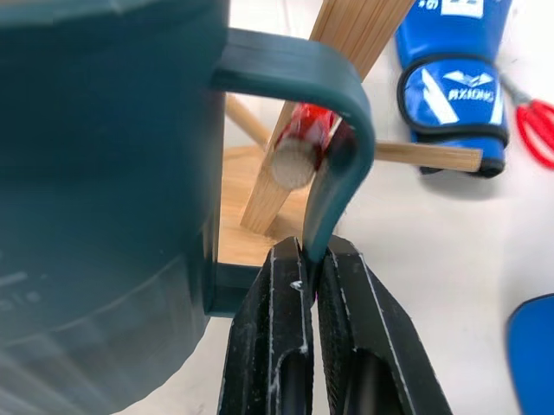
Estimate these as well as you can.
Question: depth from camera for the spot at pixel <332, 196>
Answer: I'd say 7.1 cm.

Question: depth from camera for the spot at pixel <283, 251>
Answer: I'd say 8.1 cm.

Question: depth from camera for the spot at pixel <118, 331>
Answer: I'd say 7.2 cm.

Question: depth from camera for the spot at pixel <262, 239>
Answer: I'd say 23.1 cm.

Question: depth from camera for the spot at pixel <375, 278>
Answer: I'd say 7.2 cm.

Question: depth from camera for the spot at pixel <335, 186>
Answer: I'd say 7.0 cm.

